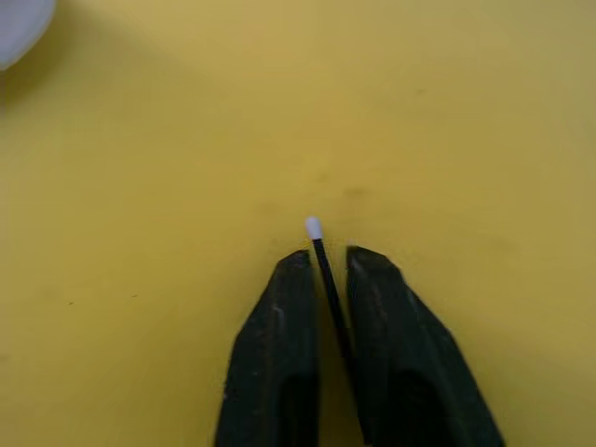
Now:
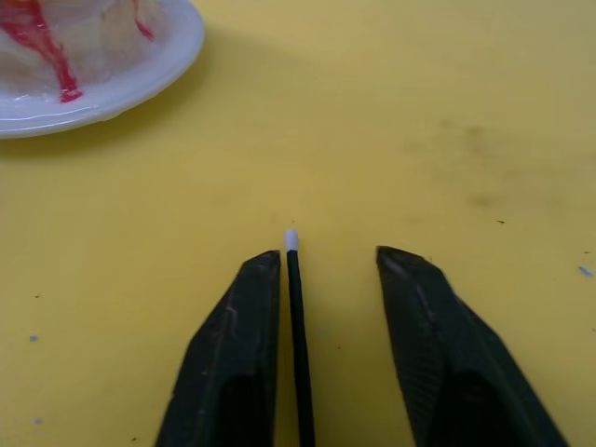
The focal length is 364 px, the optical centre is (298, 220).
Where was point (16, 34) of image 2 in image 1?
out of view
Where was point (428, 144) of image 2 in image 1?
[291, 201]
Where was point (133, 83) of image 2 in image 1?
out of view
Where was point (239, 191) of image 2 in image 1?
[9, 253]
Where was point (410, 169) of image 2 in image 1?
[252, 238]
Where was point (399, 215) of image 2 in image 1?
[211, 307]
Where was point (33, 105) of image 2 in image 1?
out of view
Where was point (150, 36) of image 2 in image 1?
out of view
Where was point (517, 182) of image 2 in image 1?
hidden
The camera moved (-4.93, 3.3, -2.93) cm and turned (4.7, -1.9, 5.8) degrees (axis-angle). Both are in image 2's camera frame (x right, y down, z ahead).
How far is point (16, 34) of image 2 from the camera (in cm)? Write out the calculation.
In image 1: out of view, so can't triangulate
Depth ≈ 11.2 cm
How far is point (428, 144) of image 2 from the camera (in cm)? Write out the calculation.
In image 1: (291, 201)
Lens distortion: small
Corrected for the turn = (291, 201) rotated by (-4.7, 1.9, -5.8) degrees = (303, 231)
Shift in x = 303 − 428 = -125 px
Pixels from centre = 303 − 298 = 5 px
Depth = (focal length × move right − pixels from centre × move ahead) / shift = (364 × (-4.93) − 5 × (-2.93)) / (-125) = (-1794.52 − (-14.65)) / (-125) = -1779.87 / (-125) = 14.2 cm
